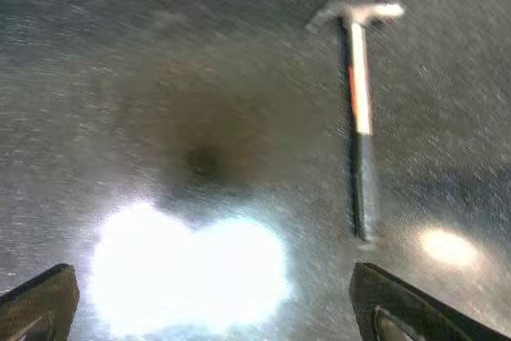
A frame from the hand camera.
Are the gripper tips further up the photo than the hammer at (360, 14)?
no

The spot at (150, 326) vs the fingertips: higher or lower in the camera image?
lower

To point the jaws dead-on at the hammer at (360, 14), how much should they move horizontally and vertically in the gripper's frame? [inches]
4.3 inches right / 2.7 inches up

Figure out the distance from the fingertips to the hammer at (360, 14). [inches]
9.4 inches

